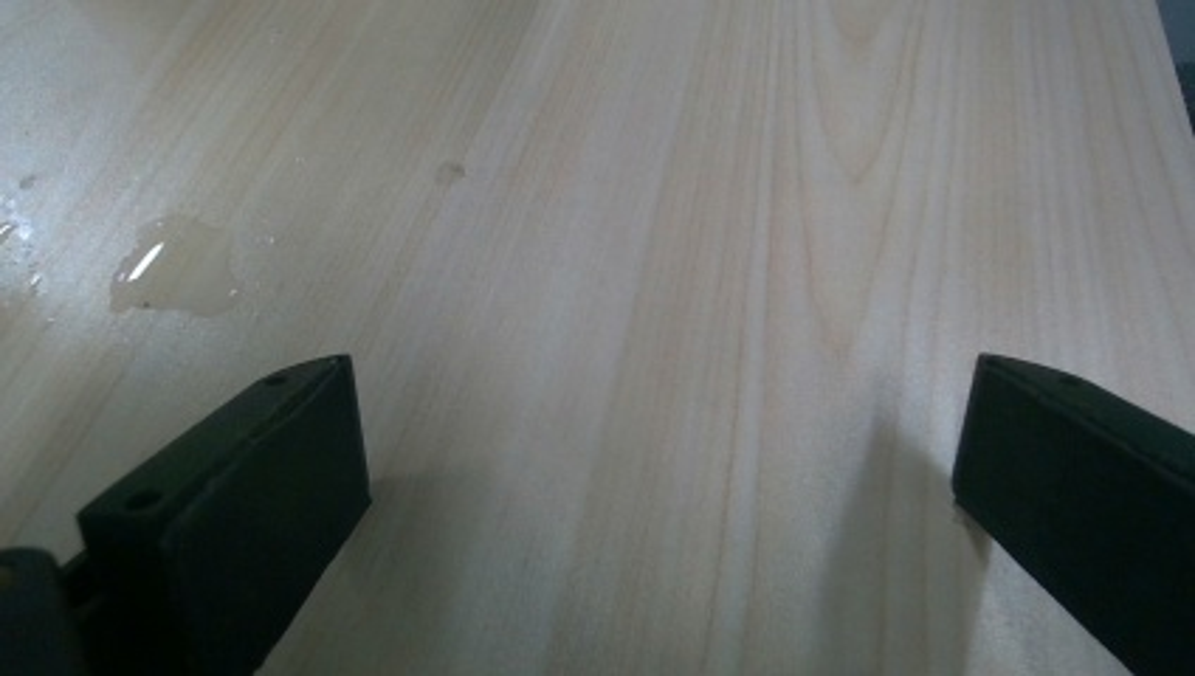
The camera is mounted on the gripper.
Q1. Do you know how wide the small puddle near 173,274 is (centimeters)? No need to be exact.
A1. 2 cm

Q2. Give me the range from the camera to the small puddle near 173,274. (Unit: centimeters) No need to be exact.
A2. 11 cm

